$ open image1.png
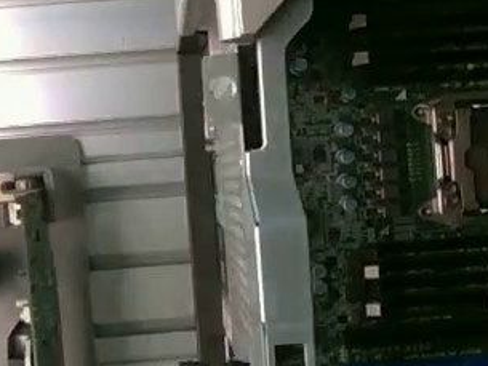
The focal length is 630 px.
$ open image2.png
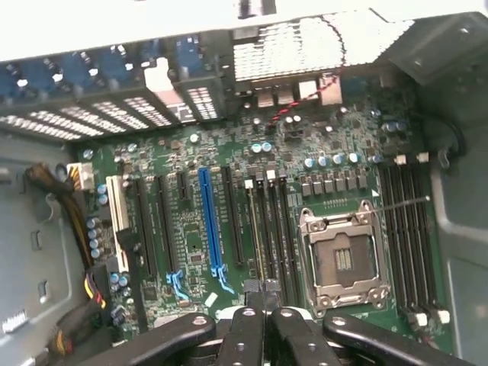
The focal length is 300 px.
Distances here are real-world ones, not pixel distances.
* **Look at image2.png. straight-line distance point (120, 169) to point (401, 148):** 26.3 centimetres.
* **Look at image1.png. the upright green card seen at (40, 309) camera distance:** 29.4 centimetres.
